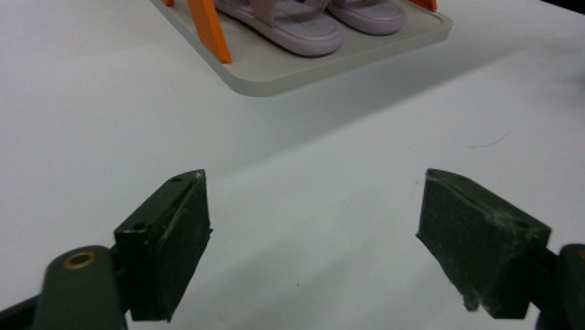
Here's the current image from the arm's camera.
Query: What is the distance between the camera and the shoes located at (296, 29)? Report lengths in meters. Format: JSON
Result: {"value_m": 0.223}
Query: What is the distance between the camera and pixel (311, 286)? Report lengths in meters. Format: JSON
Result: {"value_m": 0.123}
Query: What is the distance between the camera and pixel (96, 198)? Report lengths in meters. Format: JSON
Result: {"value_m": 0.140}
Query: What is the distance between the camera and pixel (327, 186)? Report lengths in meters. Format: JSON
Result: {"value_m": 0.159}
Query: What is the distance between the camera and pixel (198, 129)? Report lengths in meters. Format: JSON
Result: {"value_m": 0.179}
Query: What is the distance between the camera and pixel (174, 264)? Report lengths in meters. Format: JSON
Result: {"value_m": 0.073}
